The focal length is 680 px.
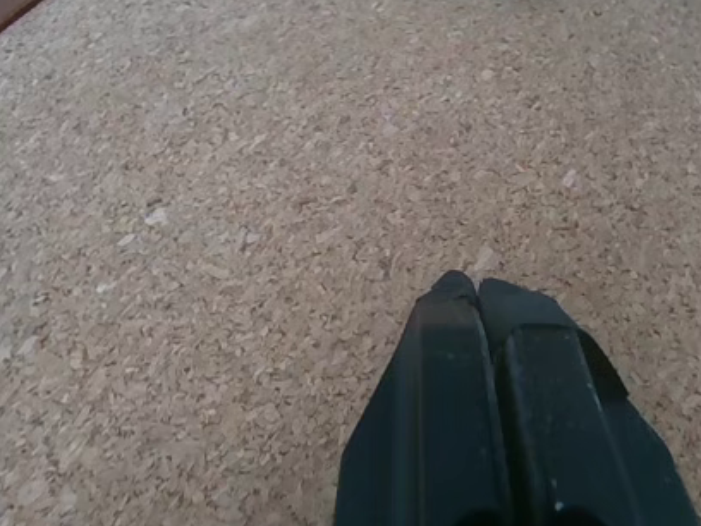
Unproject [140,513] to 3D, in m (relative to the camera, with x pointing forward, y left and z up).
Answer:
(0.094, 0.028, -0.034)

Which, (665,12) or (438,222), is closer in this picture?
(438,222)

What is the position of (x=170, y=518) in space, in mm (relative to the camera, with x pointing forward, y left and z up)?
(93, 24, -34)

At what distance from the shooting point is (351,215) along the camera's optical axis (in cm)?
12.3

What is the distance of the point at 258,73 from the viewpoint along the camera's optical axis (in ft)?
0.508

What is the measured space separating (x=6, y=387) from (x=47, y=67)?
0.090 metres

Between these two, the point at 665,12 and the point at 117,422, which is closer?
the point at 117,422

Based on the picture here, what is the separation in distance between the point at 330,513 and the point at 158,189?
0.073m

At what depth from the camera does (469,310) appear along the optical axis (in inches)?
3.41

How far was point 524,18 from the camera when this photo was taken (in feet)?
0.512

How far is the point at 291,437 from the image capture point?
0.097 metres

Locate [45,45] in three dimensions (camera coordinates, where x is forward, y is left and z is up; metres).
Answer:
(0.174, 0.076, 0.055)

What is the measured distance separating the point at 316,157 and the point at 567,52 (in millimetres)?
62

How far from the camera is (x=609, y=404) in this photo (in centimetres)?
7.3

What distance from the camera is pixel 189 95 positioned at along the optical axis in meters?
0.153

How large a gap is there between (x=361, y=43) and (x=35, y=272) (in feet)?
0.280

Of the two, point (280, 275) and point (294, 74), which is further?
point (294, 74)

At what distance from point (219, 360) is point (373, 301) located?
26 mm

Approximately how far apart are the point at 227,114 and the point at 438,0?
62 millimetres

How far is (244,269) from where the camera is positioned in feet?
0.388

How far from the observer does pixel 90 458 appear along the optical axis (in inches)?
3.94

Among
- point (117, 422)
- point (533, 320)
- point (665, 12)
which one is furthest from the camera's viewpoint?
point (665, 12)

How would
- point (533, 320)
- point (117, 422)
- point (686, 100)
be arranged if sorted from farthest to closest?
point (686, 100) > point (117, 422) > point (533, 320)
